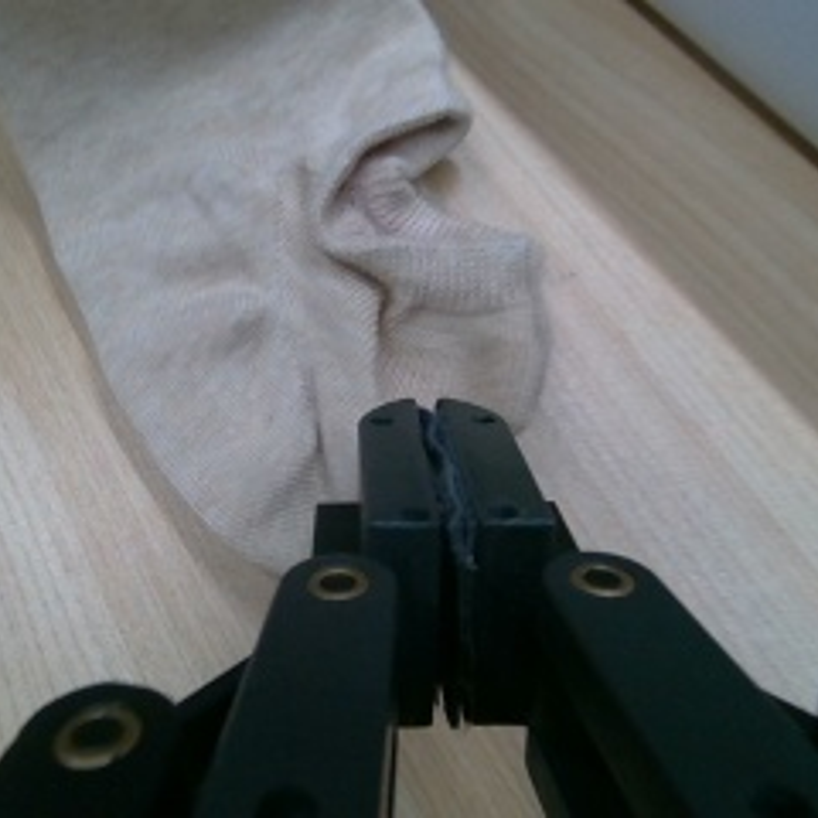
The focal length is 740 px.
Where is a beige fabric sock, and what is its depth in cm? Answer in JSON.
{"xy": [230, 127], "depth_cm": 15.6}
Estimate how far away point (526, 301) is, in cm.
12.1
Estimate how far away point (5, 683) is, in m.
0.119
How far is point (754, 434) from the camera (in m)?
0.133
